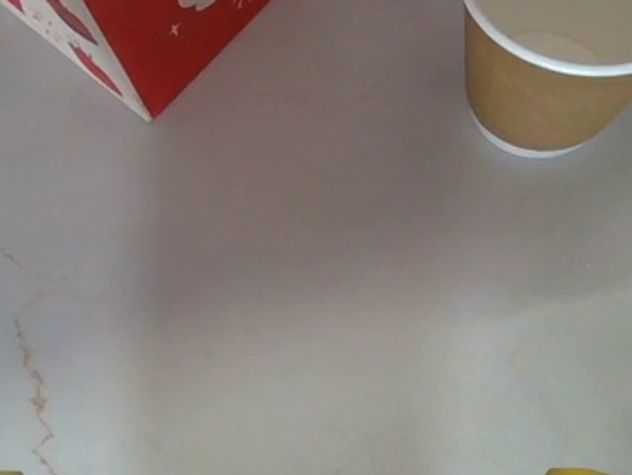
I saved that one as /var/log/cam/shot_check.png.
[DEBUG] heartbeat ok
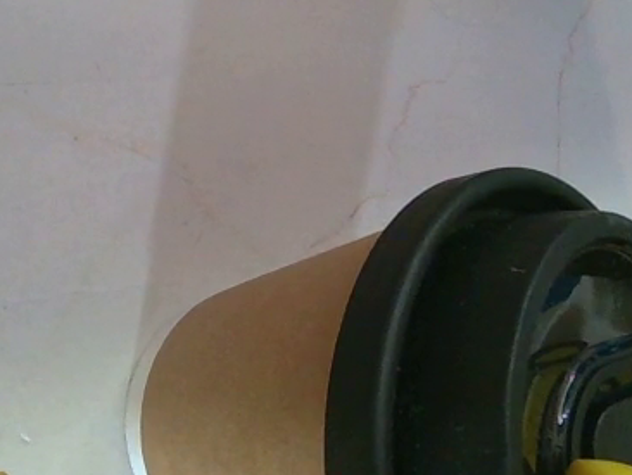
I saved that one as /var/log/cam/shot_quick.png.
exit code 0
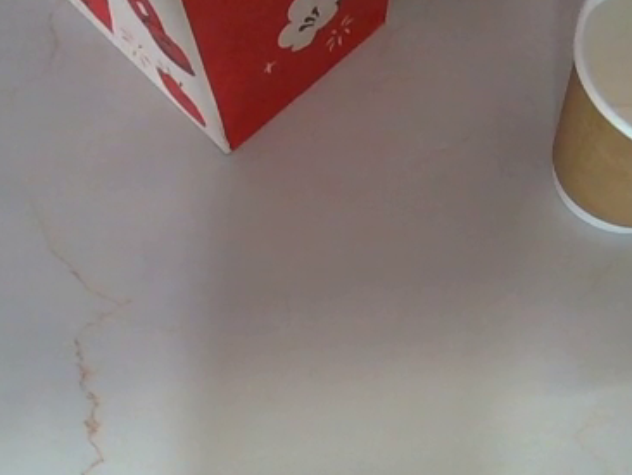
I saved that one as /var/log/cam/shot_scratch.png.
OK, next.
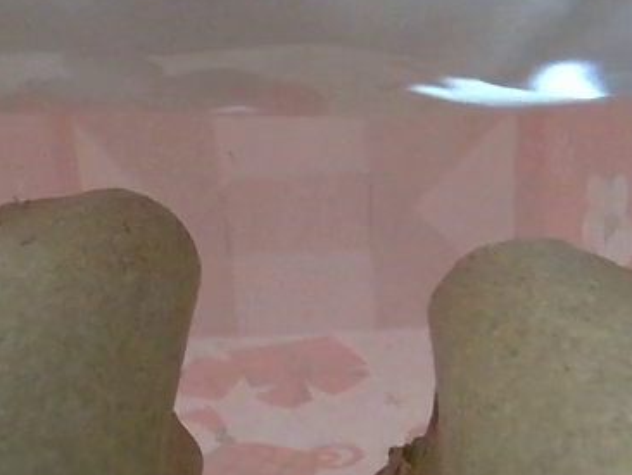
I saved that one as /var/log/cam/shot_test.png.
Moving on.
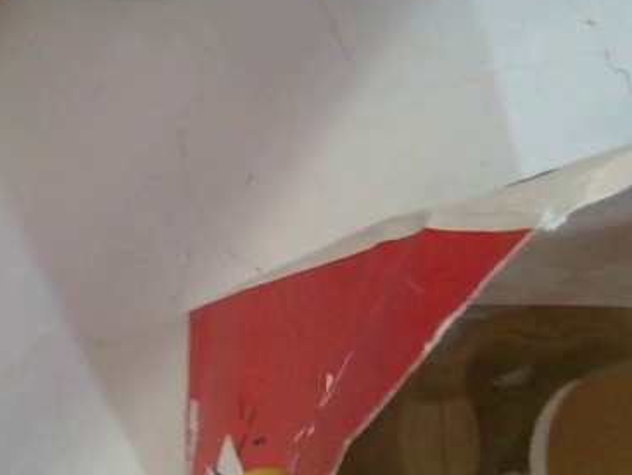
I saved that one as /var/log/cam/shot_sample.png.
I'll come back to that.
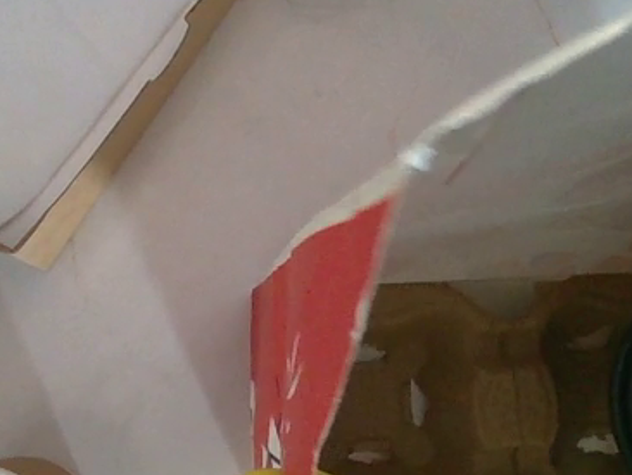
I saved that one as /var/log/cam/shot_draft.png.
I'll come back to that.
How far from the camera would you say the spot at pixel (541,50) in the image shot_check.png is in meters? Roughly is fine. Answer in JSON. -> {"answer_m": 0.32}
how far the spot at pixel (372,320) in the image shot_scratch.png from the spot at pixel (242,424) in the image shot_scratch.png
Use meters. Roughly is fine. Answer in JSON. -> {"answer_m": 0.07}
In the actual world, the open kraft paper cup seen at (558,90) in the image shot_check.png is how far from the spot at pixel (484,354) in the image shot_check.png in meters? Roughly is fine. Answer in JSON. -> {"answer_m": 0.11}
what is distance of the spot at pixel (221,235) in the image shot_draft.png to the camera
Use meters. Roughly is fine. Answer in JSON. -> {"answer_m": 0.32}
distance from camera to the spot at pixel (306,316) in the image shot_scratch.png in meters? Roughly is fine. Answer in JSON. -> {"answer_m": 0.30}
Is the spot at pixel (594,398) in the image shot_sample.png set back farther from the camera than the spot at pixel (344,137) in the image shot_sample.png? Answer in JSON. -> {"answer": false}
